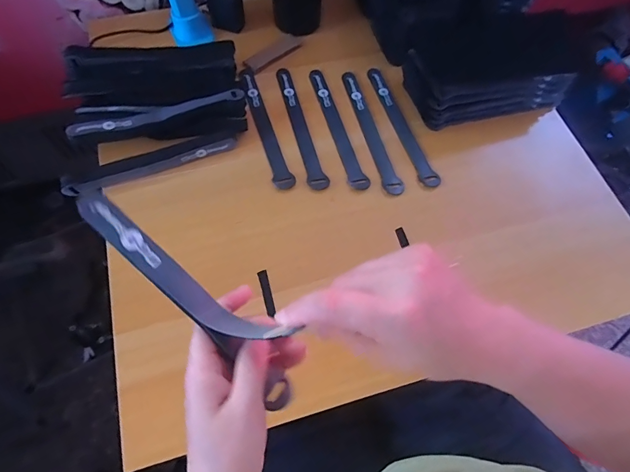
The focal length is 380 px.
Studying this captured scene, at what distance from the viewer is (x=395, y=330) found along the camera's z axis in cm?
19.8

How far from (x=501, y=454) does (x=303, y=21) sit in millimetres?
617

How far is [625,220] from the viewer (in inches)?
18.48

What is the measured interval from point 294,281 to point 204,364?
17.3 cm

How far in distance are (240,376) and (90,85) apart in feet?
1.423

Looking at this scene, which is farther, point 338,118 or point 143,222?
point 338,118

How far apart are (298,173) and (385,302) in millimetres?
296

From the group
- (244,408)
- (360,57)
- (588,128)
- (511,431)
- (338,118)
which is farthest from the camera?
(588,128)

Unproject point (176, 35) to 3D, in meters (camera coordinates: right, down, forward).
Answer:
(-0.213, -0.307, 0.586)

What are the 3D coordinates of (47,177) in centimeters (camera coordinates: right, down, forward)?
(-65.3, -14.4, 93.5)

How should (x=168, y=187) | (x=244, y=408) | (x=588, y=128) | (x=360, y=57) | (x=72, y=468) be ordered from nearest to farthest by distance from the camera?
(x=244, y=408) < (x=168, y=187) < (x=360, y=57) < (x=588, y=128) < (x=72, y=468)

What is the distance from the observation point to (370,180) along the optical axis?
468 mm

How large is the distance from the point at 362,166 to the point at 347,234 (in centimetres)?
9.3

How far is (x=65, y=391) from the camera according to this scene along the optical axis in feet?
2.521

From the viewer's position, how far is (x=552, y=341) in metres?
0.253

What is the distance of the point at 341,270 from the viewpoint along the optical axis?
424 millimetres

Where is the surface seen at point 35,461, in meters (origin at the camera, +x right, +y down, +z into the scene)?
(-0.542, 0.438, 0.743)

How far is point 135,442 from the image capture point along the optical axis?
0.347m

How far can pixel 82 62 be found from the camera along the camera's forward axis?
47.9cm

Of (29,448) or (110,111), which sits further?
(29,448)

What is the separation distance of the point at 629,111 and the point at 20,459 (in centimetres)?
131.0

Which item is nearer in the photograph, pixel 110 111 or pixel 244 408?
pixel 244 408

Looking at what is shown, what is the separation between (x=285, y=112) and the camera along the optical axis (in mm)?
515
